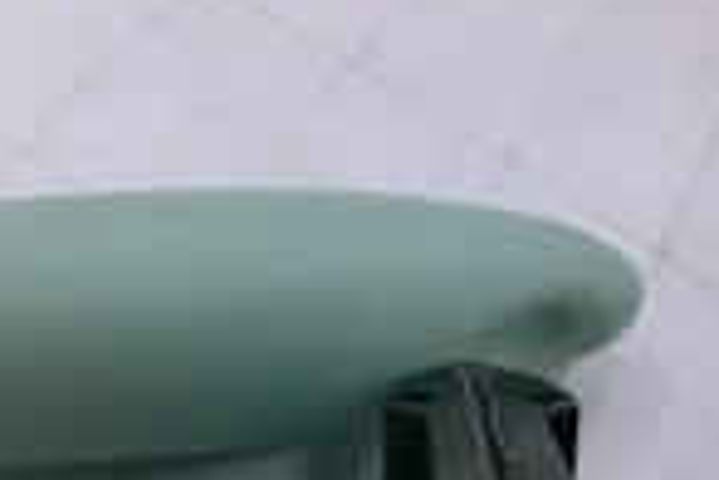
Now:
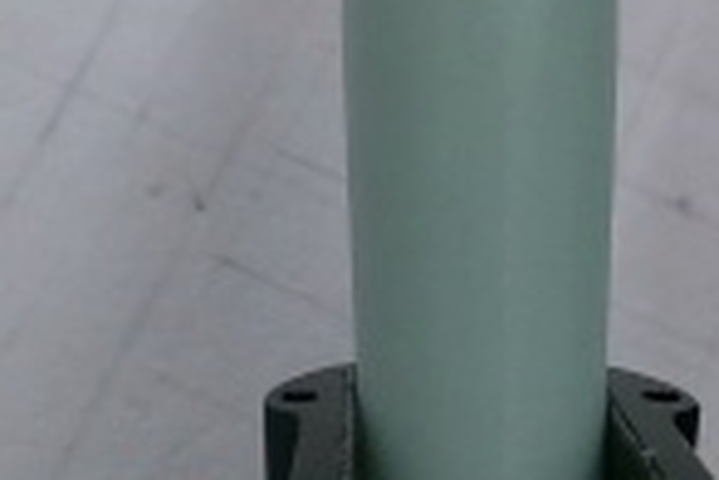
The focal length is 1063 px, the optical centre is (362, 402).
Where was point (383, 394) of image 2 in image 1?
moved
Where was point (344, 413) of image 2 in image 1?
on the gripper
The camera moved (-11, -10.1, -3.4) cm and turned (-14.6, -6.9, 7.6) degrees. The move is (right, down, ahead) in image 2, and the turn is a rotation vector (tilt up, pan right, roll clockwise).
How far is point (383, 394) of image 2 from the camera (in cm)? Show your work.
Match in image 1: it moved, so can't triangulate
Depth by eye: about 9.0 cm
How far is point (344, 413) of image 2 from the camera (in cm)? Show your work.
Match in image 1: it moves with the camera, so can't triangulate
Depth by eye: about 9.3 cm
